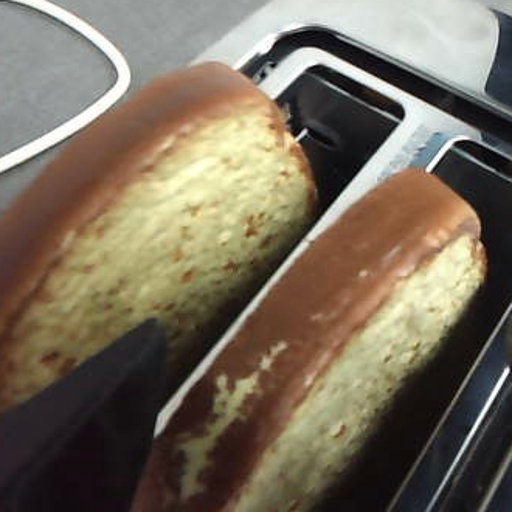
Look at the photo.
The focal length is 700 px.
Query: For a student exercise: find the displacement, in the gripper frame, from the fingertips to the bread at (328, 390). Tell me briefly.
Result: I'd say 0.3 centimetres to the left, 1.1 centimetres down and 0.1 centimetres back.
